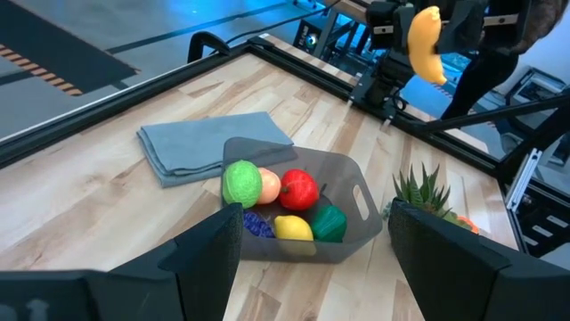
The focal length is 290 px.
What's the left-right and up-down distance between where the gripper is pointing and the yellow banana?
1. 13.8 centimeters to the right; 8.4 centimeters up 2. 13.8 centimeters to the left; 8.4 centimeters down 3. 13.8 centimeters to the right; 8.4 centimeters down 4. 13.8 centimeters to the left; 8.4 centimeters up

1. 13.8 centimeters to the right; 8.4 centimeters up

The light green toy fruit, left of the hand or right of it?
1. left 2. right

1. left

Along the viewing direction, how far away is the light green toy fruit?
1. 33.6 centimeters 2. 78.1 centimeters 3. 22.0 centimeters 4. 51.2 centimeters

1. 33.6 centimeters

